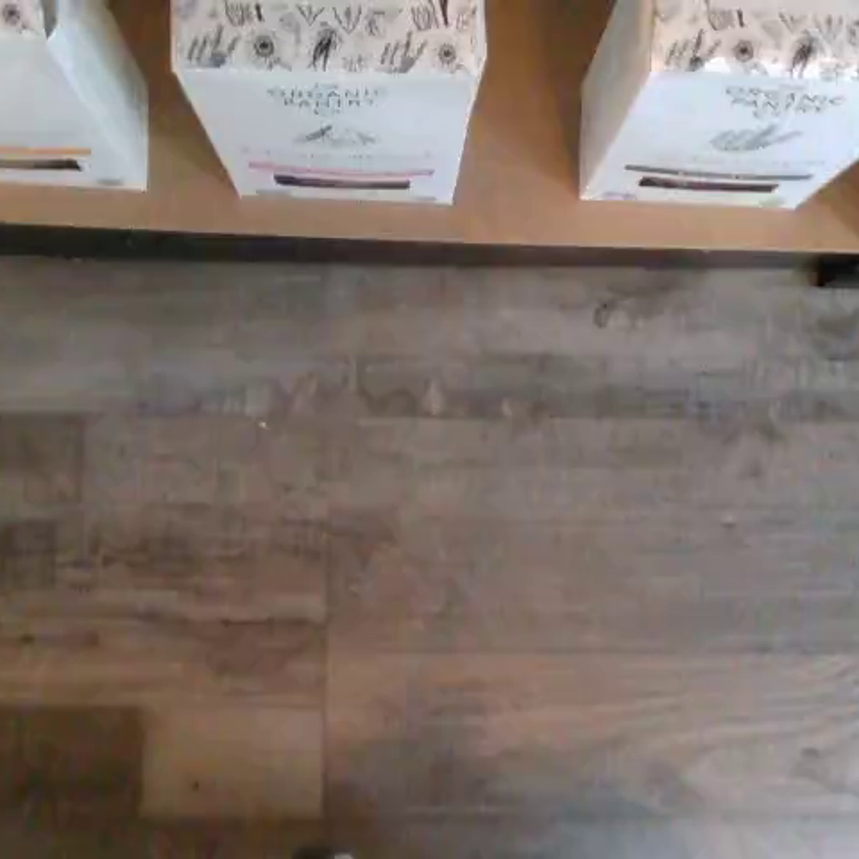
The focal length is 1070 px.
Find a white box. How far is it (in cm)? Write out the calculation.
Location: (331, 99)
Edge pixels: (192, 102), (473, 102)
Span in the image = 473 - 192 = 281 px
Actual span ≈ 11.8 cm
Distance from the camera = focal length × actual span / span in the image = 1070 × 11.8 / 281 = 44.9 cm
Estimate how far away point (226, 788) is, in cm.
64.3
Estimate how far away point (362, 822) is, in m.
0.643
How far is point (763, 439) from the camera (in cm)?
67.1
